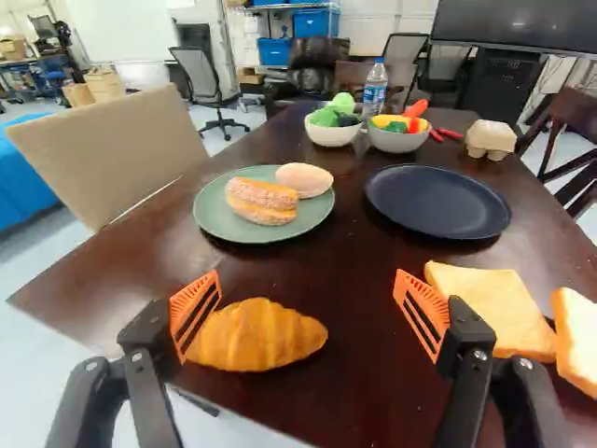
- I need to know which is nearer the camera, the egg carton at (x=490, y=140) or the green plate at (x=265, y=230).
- the green plate
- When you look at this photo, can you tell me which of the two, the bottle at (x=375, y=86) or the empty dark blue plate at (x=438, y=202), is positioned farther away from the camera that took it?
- the bottle
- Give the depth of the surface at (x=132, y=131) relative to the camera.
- 0.634 metres
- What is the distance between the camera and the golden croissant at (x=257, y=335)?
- 0.198 metres
